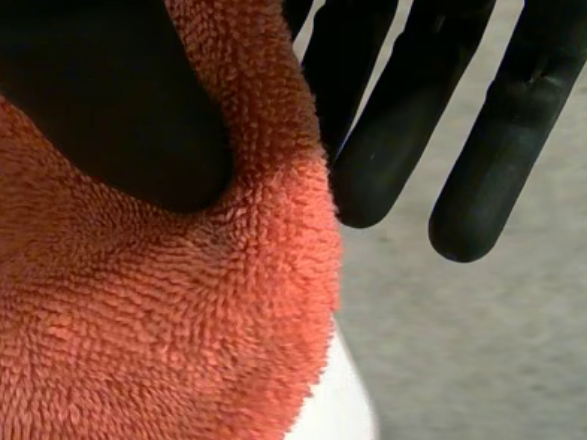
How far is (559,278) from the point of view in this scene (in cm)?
66.0

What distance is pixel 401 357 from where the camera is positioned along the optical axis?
0.750 m

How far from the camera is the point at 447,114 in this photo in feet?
2.201

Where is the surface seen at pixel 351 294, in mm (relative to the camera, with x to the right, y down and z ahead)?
(75, 96, 759)

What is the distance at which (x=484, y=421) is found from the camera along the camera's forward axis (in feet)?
2.383

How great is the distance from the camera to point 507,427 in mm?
717

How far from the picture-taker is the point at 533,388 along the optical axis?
695mm

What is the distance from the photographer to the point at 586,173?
62.9 centimetres

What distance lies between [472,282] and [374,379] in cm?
18.8

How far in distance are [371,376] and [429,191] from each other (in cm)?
25.9

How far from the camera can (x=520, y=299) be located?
26.76 inches

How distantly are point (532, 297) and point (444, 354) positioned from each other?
129 mm

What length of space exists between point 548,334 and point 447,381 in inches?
5.36

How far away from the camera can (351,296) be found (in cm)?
75.9

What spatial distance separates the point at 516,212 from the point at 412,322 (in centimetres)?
18.5

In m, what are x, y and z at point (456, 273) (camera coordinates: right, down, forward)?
(0.194, 0.064, 0.702)

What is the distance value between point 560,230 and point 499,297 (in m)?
0.103

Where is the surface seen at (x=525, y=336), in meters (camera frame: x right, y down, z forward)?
(0.271, 0.137, 0.687)
